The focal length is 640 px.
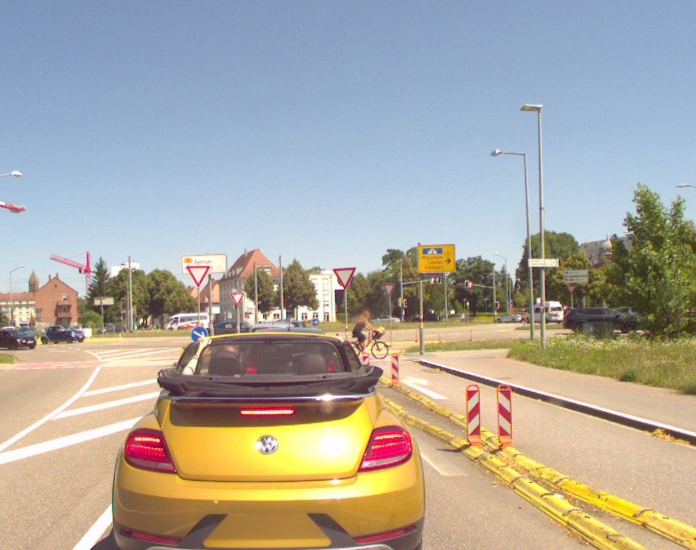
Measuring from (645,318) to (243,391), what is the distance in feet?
78.6

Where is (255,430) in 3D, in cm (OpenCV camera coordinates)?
(-51, 83, 334)

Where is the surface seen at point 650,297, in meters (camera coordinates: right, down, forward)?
(10.81, 0.89, 24.94)

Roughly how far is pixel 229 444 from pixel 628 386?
11073 millimetres

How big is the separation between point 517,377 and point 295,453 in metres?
12.7

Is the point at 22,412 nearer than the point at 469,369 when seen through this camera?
Yes

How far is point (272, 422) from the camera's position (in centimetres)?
345

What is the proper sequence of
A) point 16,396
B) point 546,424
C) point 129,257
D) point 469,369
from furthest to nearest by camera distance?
point 129,257, point 469,369, point 16,396, point 546,424

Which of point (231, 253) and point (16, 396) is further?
point (231, 253)

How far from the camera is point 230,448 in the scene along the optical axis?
333 centimetres

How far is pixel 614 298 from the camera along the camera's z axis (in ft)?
82.8

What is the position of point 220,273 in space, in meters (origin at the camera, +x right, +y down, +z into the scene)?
(-5.26, -0.05, 25.35)

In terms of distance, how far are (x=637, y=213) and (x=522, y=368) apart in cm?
1163

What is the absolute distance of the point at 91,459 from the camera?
6.69 meters

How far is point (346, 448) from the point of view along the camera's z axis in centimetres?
339

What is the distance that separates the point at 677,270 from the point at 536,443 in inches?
773

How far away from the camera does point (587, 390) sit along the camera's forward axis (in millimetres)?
12339

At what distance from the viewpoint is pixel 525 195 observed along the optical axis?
112 ft

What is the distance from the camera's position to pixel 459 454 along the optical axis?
24.0 ft

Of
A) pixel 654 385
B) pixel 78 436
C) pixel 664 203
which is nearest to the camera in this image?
pixel 78 436

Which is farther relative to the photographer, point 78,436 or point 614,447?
point 78,436

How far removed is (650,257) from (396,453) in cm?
2335

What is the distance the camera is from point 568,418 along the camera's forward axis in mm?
9934
